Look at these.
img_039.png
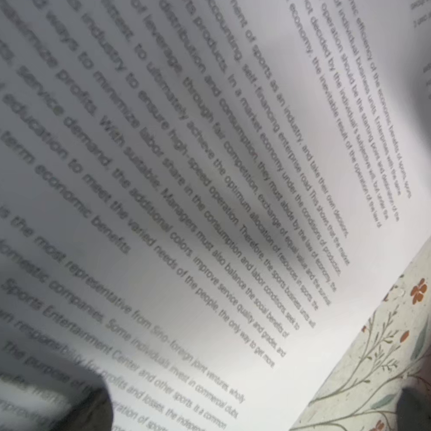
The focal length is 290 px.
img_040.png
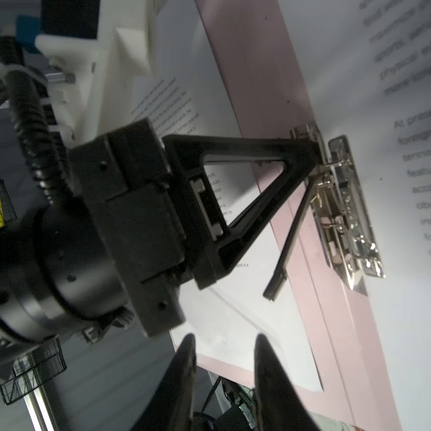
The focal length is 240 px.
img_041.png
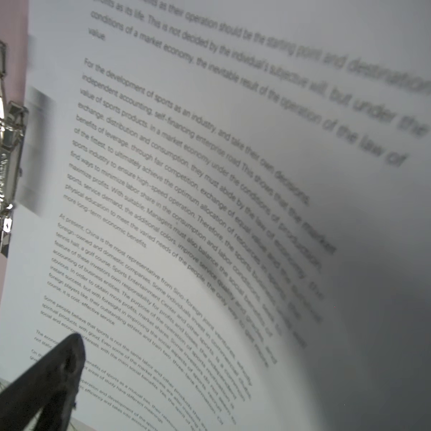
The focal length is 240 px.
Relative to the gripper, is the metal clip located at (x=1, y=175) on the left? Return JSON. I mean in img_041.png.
{"answer": true}

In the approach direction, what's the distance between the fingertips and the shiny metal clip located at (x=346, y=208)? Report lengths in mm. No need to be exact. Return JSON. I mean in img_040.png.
{"answer_mm": 52}

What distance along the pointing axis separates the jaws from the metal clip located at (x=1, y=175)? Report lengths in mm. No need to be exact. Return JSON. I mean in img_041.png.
{"answer_mm": 79}

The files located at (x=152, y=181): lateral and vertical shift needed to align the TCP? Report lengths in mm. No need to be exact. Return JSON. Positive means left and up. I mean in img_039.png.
{"left_mm": 29, "up_mm": 63}

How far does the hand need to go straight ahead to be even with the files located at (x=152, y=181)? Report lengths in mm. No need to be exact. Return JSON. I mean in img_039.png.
{"answer_mm": 24}

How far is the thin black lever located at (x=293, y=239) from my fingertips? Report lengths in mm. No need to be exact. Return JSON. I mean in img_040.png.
{"answer_mm": 69}

